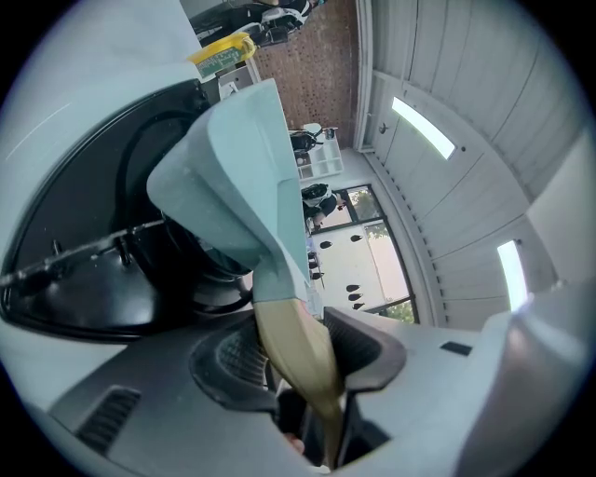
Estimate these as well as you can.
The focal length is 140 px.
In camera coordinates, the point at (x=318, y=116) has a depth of 2571 mm.
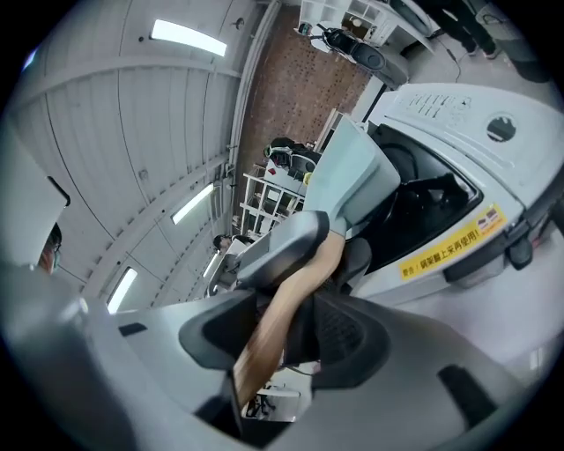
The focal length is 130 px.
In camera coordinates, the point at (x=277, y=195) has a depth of 3216 mm.
